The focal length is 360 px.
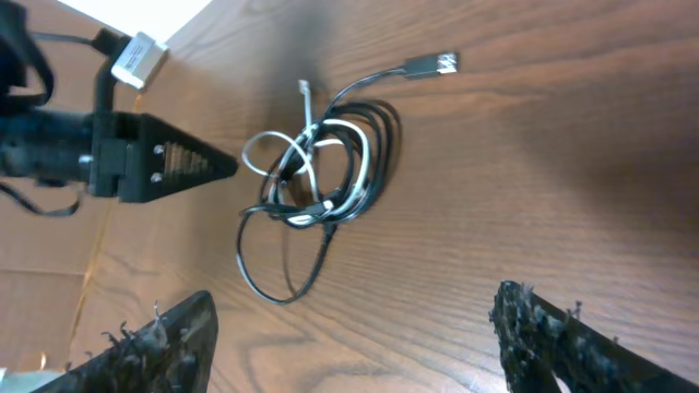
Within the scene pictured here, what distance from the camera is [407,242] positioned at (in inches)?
9.86

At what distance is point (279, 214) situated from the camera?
0.31 meters

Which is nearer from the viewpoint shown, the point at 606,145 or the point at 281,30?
the point at 606,145

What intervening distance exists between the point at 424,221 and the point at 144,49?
24.7cm

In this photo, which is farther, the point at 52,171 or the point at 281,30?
the point at 281,30

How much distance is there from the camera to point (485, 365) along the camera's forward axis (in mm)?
196

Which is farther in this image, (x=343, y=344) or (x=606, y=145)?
(x=343, y=344)

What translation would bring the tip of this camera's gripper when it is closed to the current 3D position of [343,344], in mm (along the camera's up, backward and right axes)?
(-79, -174, -2)

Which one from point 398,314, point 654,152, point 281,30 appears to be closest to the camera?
point 654,152

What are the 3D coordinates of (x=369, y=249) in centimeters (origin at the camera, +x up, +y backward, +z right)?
(-4.2, -27.3, 1.8)

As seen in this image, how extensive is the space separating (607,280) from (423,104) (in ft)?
0.54

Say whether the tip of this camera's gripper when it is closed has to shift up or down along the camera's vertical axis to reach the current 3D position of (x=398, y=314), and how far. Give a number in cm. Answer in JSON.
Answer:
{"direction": "down", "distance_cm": 4.7}

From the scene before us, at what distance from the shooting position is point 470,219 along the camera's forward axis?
0.731 feet

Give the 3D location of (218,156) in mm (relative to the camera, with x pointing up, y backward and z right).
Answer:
(32, -291, -105)

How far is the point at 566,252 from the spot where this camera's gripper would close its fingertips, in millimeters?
144

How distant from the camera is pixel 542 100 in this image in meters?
0.21

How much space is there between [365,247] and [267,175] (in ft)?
0.56

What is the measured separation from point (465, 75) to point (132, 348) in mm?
250

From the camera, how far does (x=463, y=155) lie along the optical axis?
23.6 centimetres

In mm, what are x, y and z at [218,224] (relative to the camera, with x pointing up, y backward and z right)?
(-38, -452, -162)

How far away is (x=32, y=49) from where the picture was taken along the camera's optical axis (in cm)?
25.2

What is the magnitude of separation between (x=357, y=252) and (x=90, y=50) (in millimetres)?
921

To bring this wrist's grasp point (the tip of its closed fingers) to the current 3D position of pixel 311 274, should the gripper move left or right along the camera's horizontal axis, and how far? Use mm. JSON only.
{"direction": "left", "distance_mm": 30}

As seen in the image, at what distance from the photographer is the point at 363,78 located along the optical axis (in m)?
0.33

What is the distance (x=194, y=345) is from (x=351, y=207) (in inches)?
8.06

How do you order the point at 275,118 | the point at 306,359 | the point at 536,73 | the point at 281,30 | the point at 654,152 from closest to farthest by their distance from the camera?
the point at 654,152
the point at 536,73
the point at 306,359
the point at 275,118
the point at 281,30

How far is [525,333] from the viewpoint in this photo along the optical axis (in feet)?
0.26
